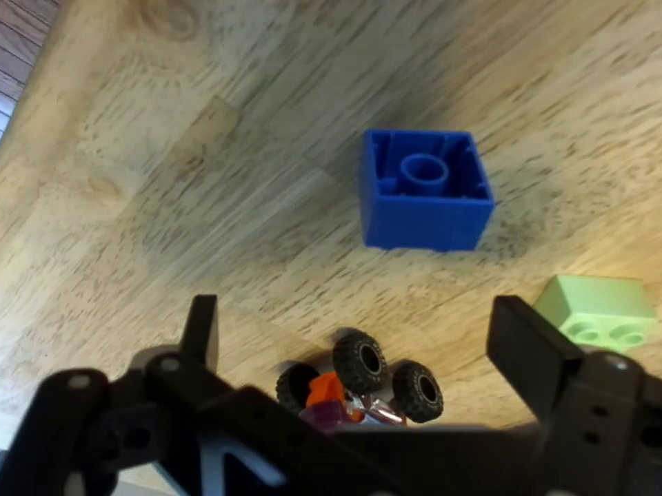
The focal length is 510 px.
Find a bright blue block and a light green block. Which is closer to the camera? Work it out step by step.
Bright blue block: at (422, 223), depth ≈ 13.8 cm
Light green block: at (602, 311), depth ≈ 18.8 cm
Comparison: 13.8 < 18.8
Closer to the camera: bright blue block
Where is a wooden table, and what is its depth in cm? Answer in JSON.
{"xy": [236, 233], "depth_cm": 19.4}
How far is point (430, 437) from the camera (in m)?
0.094
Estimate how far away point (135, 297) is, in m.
0.230
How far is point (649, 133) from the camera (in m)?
0.150
